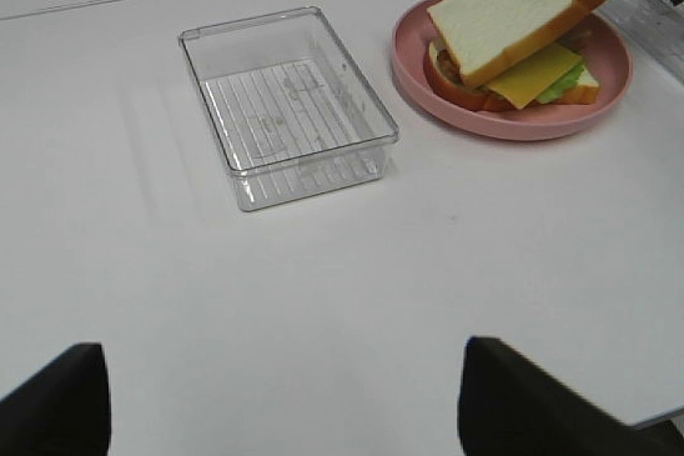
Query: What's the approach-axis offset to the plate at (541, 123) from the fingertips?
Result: 15.3 inches
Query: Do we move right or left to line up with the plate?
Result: right
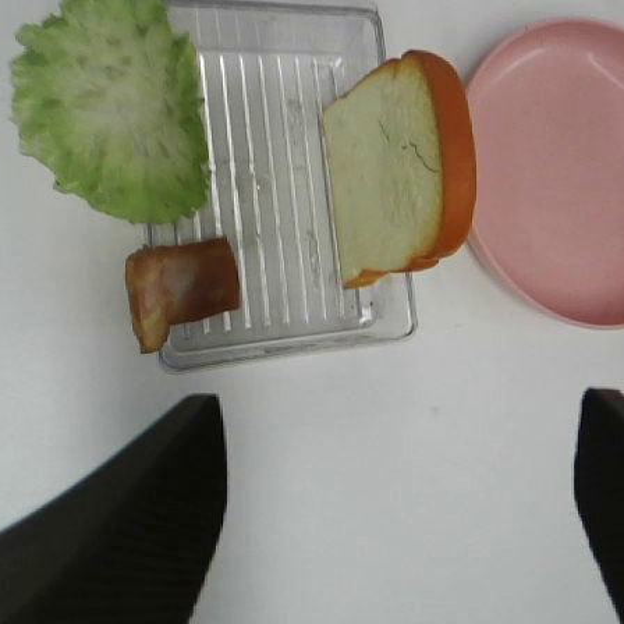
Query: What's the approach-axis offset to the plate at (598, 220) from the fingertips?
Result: 13.9 inches
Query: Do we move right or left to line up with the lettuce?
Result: left
